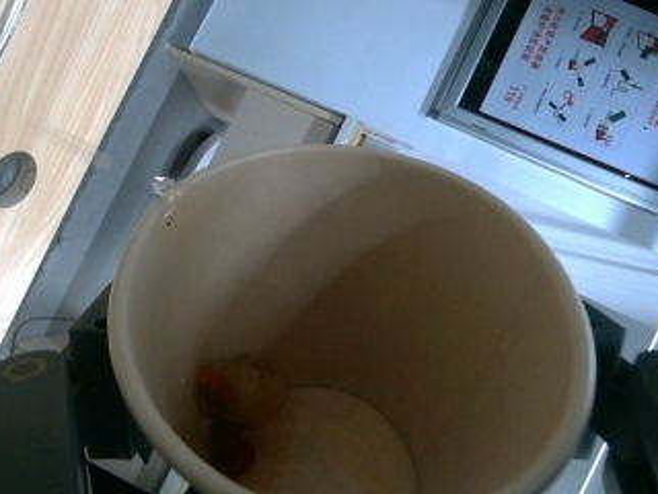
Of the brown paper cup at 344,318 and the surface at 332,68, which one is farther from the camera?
the surface at 332,68

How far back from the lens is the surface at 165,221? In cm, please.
7.8 centimeters

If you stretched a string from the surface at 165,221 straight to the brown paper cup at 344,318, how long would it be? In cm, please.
6.8 centimeters

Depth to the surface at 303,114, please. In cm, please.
148.2 centimeters

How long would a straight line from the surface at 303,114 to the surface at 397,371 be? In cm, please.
144.0 centimeters

